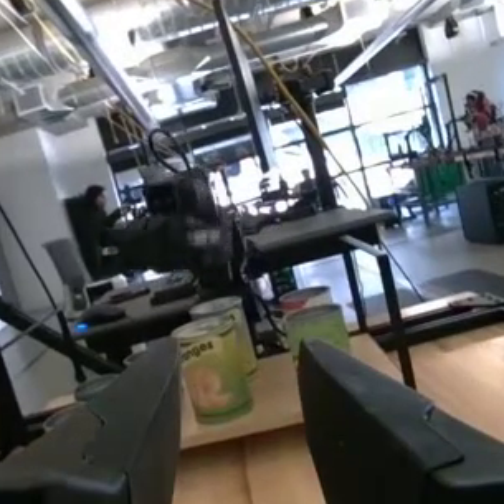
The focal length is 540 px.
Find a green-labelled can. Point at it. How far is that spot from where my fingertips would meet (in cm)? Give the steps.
Where the fingertips would meet: at (247, 358), depth: about 10.9 cm
Green-labelled can: at (316, 323), depth: about 55.0 cm
Forward = object depth - fingertip depth = 55.0 - 10.9 = 44.1 cm
Right of the fingertips: about 11.4 cm
Down from the fingertips: about 3.9 cm
Straight-line distance = sqrt(forward^2 + right^2 + down^2) = sqrt(44.1^2 + 11.4^2 + 3.9^2) = 45.7 cm
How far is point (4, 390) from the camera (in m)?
0.77
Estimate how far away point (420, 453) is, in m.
0.06
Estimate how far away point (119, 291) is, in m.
1.59
